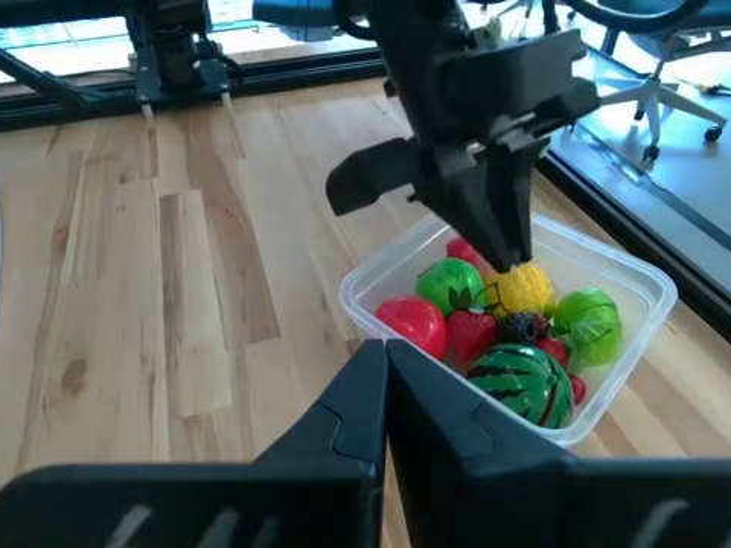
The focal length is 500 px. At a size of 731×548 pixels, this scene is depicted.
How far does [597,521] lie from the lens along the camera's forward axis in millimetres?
37

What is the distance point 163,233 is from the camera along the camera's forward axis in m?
0.472

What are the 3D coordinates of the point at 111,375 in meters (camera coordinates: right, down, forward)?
(-0.185, 0.074, 0.352)

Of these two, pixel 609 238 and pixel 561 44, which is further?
pixel 609 238

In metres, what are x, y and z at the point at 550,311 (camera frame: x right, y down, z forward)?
(0.133, 0.027, 0.364)

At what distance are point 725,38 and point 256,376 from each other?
277.8 cm

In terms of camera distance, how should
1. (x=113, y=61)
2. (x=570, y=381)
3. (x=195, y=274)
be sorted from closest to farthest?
(x=570, y=381)
(x=195, y=274)
(x=113, y=61)

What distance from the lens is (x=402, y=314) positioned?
0.343 meters

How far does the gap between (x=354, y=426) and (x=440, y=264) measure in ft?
1.048

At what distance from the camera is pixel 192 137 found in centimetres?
61.2

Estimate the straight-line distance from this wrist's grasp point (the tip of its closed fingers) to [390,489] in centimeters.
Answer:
21.8

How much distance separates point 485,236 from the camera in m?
0.330

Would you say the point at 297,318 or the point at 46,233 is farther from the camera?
the point at 46,233

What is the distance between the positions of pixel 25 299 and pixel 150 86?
37.9 centimetres

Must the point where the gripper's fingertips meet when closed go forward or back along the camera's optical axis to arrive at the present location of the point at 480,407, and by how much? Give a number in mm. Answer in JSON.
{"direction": "back", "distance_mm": 35}

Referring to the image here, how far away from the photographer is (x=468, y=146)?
12.28 inches

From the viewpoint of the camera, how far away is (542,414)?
0.945 ft

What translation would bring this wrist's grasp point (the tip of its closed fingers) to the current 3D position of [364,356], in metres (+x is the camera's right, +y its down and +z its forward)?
(-0.005, -0.003, -0.016)

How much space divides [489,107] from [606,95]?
2.811m

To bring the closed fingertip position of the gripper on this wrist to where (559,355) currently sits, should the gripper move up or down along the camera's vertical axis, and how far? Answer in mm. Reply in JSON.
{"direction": "down", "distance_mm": 33}

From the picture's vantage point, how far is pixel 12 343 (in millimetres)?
371

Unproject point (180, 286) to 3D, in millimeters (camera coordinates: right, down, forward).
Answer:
(-160, 11, 419)

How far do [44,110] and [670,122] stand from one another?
3.020m

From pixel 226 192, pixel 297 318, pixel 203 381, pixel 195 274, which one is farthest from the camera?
pixel 226 192

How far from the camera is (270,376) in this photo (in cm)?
35.4

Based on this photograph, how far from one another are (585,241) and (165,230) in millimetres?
375

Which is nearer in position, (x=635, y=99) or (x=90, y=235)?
(x=90, y=235)
